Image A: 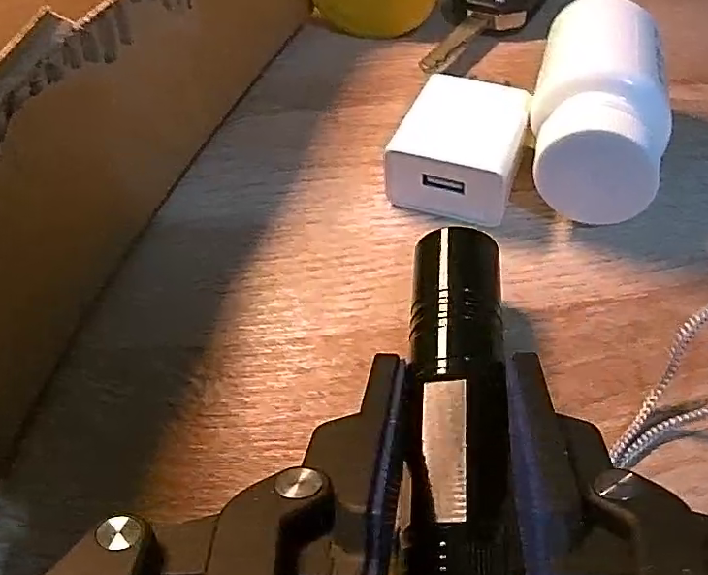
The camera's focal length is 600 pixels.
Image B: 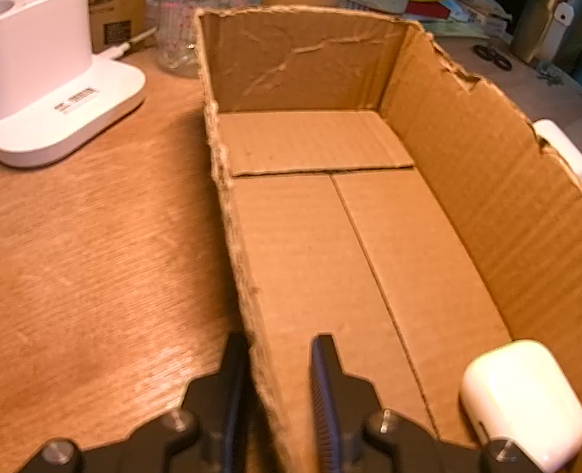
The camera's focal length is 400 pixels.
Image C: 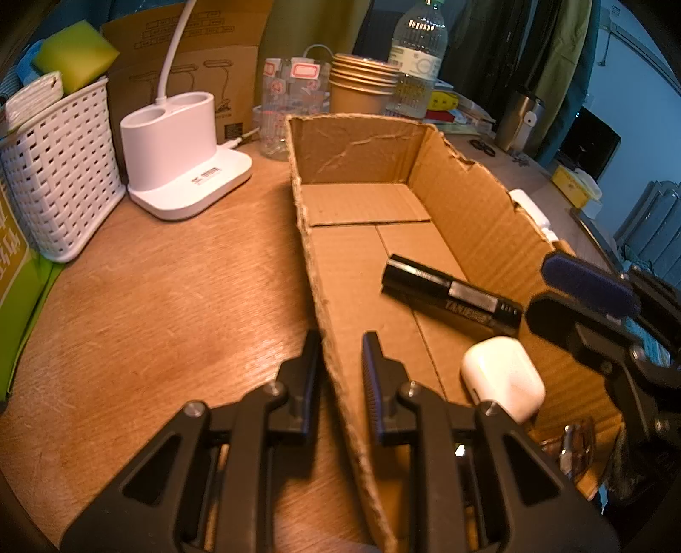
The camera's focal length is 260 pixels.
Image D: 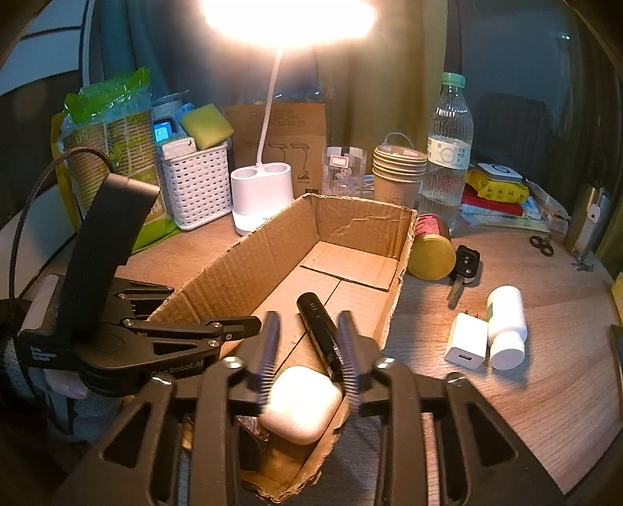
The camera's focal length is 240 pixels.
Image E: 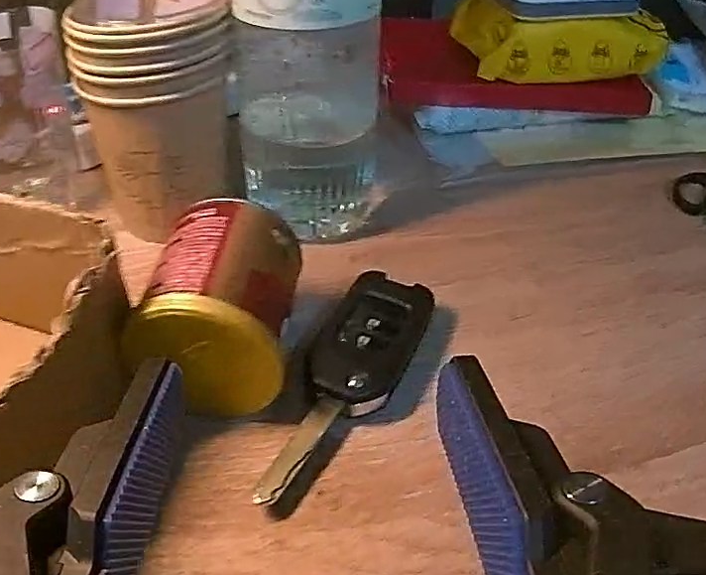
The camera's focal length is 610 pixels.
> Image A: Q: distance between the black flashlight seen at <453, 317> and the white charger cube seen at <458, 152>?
Approximately 2.3 in.
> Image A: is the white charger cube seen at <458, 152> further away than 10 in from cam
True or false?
false
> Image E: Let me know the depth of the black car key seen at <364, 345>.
Close to 8.9 in.
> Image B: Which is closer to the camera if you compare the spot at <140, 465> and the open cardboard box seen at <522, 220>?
The nearer one is the spot at <140, 465>.
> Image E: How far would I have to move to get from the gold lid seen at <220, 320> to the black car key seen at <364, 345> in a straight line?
roughly 2.5 in
